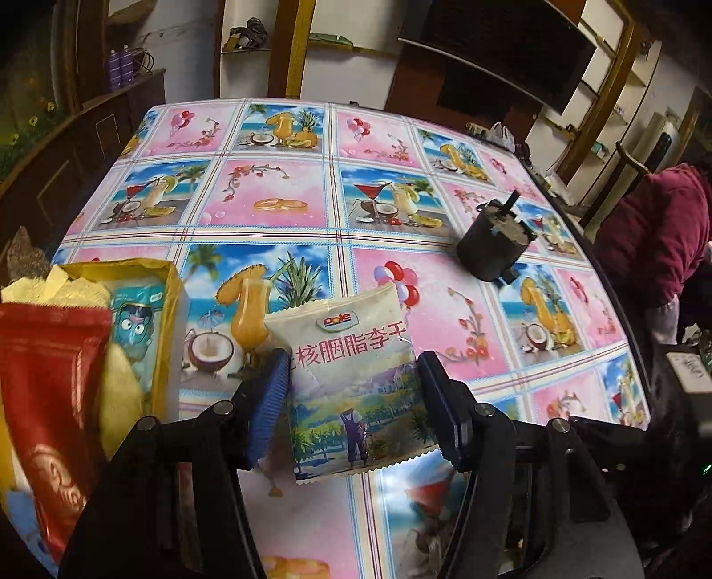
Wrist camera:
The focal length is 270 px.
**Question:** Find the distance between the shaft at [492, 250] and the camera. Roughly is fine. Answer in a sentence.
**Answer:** In this image, the depth of the shaft at [492, 250] is roughly 0.22 metres.

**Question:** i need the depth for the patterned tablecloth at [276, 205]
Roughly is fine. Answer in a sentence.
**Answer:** In camera coordinates, the patterned tablecloth at [276, 205] has a depth of 0.25 metres.

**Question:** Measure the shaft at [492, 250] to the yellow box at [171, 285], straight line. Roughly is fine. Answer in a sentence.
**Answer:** A string stretched from the shaft at [492, 250] to the yellow box at [171, 285] would measure 0.25 metres.

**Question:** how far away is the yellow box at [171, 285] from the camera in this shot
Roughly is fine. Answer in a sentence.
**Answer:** The z-distance from the camera to the yellow box at [171, 285] is 0.14 metres.

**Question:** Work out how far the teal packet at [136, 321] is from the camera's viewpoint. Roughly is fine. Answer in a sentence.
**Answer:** In this image, the depth of the teal packet at [136, 321] is roughly 0.14 metres.

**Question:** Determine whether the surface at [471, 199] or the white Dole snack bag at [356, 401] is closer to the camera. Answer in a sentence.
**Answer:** Of the surface at [471, 199] and the white Dole snack bag at [356, 401], the camera is closer to the white Dole snack bag at [356, 401].

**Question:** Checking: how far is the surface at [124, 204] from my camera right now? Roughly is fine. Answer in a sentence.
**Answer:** Measured from the camera, the surface at [124, 204] is 0.22 metres away.

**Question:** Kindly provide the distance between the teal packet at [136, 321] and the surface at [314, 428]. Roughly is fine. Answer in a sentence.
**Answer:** A straight line from the teal packet at [136, 321] to the surface at [314, 428] would be 0.13 metres long.

